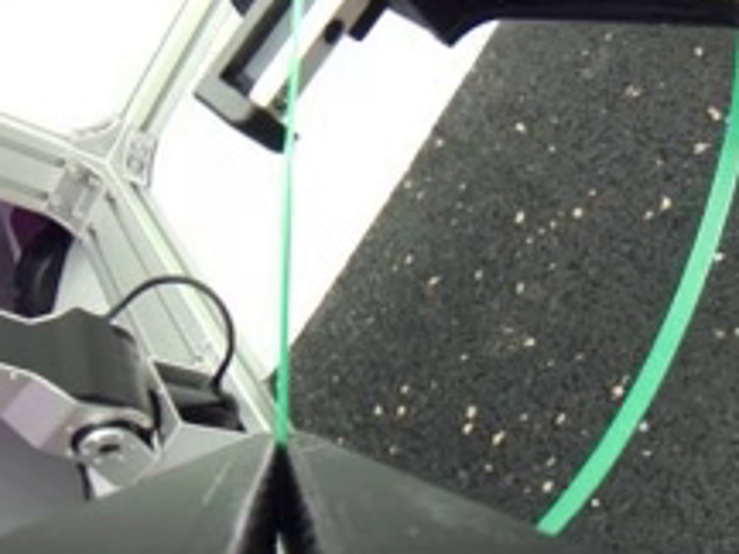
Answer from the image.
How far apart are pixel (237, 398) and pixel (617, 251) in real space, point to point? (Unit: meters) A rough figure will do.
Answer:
Roughly 0.26 meters.
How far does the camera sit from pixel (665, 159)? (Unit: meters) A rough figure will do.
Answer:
Roughly 0.36 meters.
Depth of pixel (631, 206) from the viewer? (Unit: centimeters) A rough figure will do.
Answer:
Roughly 37 centimeters.
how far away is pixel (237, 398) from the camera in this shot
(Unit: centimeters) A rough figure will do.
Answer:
Roughly 50 centimeters.
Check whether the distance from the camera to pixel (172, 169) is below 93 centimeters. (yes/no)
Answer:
Yes.
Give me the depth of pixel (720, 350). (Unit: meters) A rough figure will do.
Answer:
Roughly 0.32 meters.
